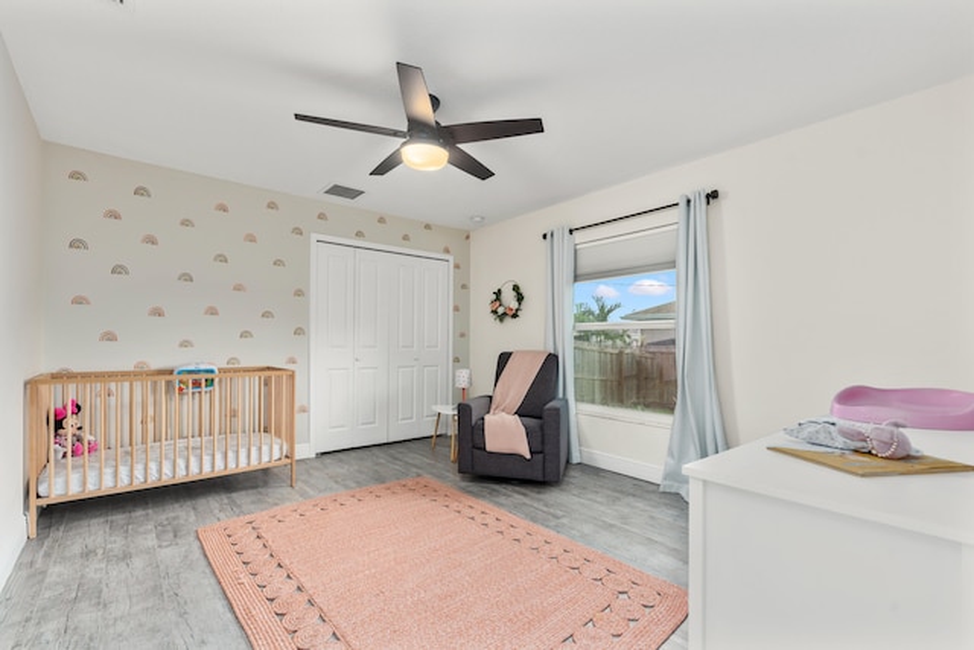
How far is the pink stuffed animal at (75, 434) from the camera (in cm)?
285.0
